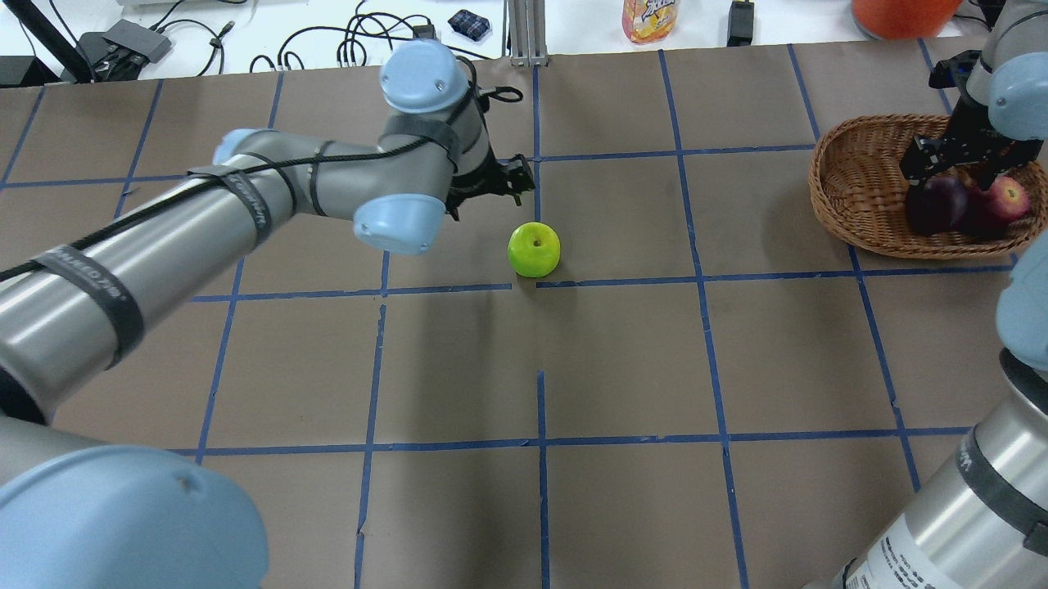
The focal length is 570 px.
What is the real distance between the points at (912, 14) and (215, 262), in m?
1.26
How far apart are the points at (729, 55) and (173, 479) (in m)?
1.11
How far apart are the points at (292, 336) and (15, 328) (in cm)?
57.4
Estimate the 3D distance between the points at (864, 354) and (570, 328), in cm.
41.8
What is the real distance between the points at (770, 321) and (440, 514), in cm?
54.1
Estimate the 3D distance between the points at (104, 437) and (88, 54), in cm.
85.0
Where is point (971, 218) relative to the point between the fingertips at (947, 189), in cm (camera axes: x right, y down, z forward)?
4.8, 3.9, 1.8
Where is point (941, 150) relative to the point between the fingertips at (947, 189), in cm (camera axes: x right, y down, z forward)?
-5.8, -3.9, -6.9
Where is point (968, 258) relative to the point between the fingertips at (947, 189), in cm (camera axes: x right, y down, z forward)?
3.1, 10.0, 0.3
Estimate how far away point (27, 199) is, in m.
1.01
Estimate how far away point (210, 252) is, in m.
0.42
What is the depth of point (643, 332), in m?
0.84
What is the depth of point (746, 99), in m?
1.01
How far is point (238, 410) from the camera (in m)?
0.83
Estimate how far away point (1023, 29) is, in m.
0.56
